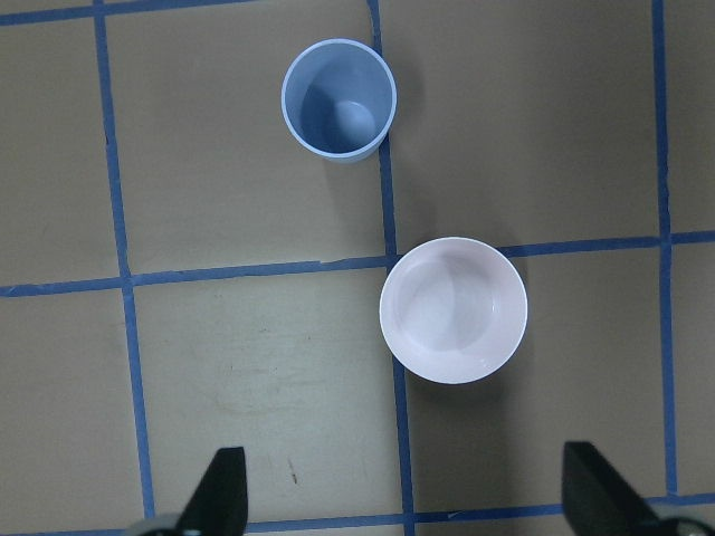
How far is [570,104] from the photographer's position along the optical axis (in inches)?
17.09

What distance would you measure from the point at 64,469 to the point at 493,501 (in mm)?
405

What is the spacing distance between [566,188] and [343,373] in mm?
253

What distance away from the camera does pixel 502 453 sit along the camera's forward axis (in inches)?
18.87

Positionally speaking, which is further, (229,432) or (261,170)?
(229,432)

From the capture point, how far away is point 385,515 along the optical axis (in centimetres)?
48.4

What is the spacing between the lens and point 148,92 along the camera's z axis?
441mm

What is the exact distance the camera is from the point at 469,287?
1.483 ft

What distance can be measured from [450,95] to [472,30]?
0.177ft

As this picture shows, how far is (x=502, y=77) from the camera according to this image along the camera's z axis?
0.43 metres

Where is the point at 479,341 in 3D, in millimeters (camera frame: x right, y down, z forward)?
(98, 65, 453)

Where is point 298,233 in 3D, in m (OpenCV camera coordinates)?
(-0.059, -0.028, 0.456)

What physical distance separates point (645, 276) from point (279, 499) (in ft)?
1.26

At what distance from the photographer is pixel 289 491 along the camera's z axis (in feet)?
1.60

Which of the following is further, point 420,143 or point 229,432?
point 229,432

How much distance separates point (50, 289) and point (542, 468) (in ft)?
1.56

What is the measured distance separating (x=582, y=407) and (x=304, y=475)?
0.857 ft

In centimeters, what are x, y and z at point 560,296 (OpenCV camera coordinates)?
(16.9, 2.6, 45.6)

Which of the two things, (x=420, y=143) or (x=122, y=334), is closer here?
(x=420, y=143)

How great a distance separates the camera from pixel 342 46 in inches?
14.39

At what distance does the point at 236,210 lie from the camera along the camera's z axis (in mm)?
454
